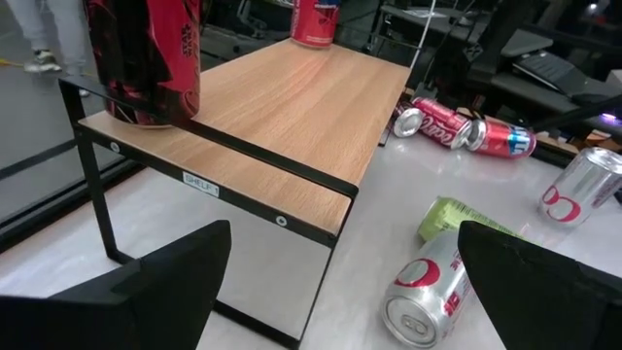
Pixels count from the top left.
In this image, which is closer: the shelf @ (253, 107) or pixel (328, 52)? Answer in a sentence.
Between the shelf @ (253, 107) and pixel (328, 52), the one closer to the camera is the shelf @ (253, 107).

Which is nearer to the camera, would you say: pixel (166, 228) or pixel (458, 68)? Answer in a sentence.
Of the two, pixel (166, 228) and pixel (458, 68), the one nearest the camera is pixel (166, 228).

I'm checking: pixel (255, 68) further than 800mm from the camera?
no

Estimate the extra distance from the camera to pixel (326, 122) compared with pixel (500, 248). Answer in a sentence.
Relative to pixel (500, 248), pixel (326, 122) is further back by 207mm.

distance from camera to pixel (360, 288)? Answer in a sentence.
The z-distance from the camera to pixel (360, 288) is 335mm.

